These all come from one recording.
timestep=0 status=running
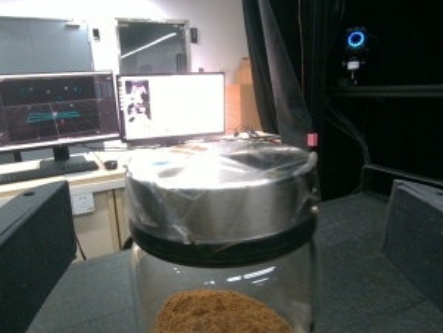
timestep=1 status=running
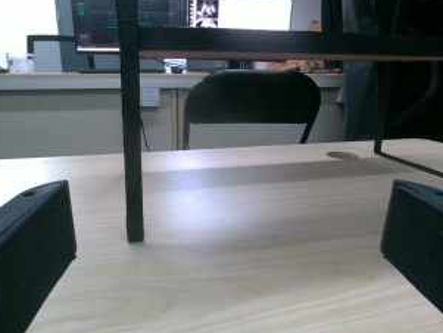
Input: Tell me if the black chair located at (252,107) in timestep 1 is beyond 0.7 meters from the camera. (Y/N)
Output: Y
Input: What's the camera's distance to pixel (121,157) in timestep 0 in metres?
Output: Roughly 1.61 meters from the viewpoint.
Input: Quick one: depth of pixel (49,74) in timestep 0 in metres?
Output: That's 1.43 meters.
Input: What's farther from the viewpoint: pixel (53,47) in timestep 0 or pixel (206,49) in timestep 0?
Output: Pixel (206,49) in timestep 0, it's more distant.
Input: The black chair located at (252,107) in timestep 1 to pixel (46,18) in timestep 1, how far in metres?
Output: The distance is about 3.36 meters.
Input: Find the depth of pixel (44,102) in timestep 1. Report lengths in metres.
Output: It's roughly 1.29 meters from the lens.
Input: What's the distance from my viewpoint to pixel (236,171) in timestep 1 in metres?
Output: Close to 0.44 meters.
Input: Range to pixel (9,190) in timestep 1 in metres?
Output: Roughly 0.35 meters from the viewpoint.
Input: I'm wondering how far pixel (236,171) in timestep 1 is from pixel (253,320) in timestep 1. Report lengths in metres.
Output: 0.27 meters
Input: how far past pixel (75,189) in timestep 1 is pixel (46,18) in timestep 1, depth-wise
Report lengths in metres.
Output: Around 2.95 meters, I think.
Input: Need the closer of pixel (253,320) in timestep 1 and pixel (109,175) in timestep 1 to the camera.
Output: Pixel (253,320) in timestep 1 is nearer.
